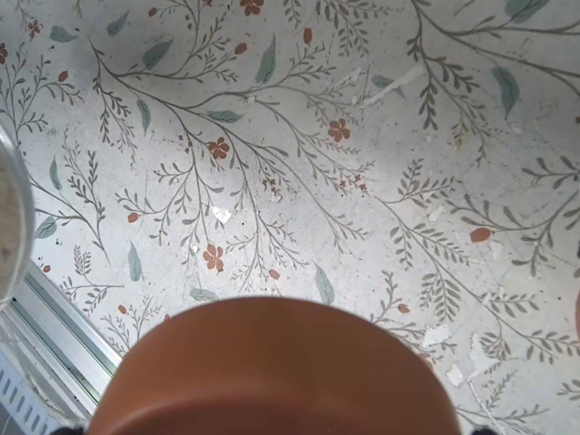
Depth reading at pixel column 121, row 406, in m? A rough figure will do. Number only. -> 0.08
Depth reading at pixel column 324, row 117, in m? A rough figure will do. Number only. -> 0.28
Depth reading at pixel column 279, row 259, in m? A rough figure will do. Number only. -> 0.30
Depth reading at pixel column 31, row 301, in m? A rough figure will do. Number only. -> 0.39
